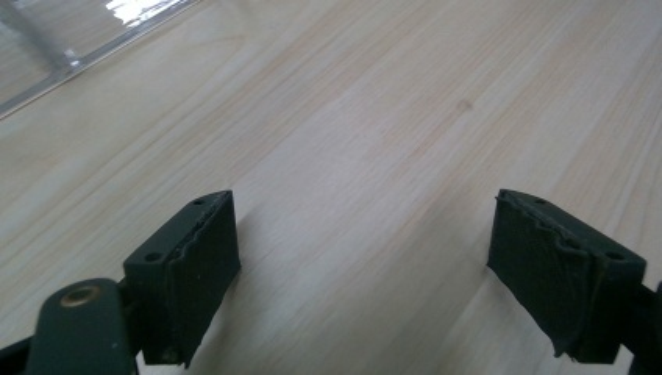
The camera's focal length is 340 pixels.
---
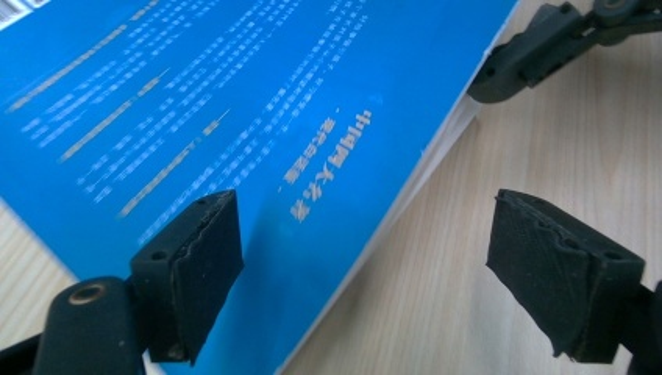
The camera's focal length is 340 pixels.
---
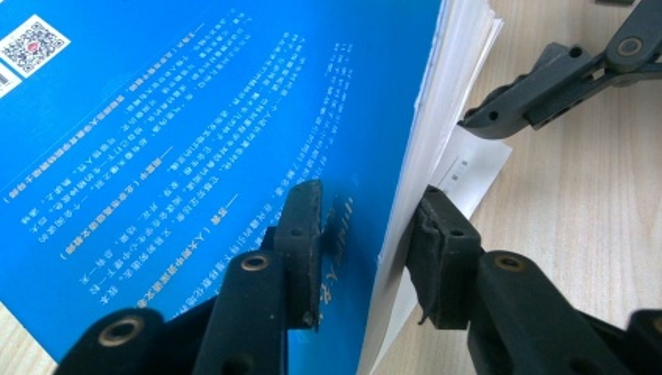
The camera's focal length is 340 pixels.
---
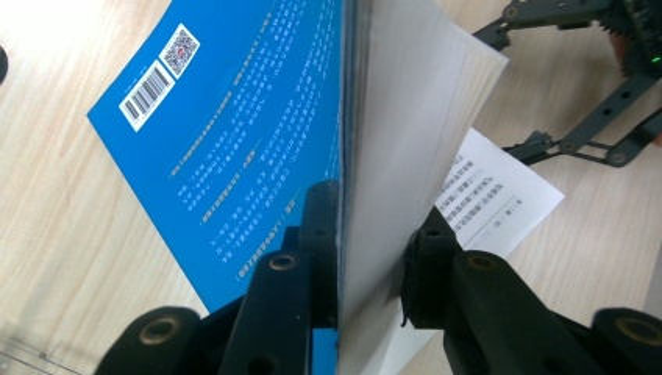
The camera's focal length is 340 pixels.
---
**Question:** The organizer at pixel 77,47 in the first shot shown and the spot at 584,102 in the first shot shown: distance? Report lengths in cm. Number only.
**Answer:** 20.3

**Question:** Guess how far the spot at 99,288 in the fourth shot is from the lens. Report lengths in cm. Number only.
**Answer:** 23.5

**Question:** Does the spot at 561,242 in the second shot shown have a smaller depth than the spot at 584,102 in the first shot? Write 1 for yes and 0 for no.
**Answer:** 1

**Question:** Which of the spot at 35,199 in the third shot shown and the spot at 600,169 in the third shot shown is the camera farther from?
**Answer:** spot at 600,169 in the third shot shown

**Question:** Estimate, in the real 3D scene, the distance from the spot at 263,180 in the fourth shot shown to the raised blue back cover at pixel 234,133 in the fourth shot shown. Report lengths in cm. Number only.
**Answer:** 4.0

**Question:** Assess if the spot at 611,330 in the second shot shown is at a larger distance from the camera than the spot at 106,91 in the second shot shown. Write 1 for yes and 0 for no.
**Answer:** 0

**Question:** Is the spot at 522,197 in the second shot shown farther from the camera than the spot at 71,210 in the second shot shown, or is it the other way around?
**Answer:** spot at 71,210 in the second shot shown

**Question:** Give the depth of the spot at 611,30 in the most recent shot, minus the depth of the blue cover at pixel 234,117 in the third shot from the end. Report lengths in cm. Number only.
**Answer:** 4.2

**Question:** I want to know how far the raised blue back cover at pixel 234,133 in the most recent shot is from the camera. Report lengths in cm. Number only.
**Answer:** 23.4

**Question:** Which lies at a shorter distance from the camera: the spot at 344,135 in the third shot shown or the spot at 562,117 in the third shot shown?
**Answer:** spot at 344,135 in the third shot shown

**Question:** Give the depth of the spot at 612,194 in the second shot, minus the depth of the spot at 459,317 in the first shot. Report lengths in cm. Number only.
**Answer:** 6.0

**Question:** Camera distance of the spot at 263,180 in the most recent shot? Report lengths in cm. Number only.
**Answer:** 22.7

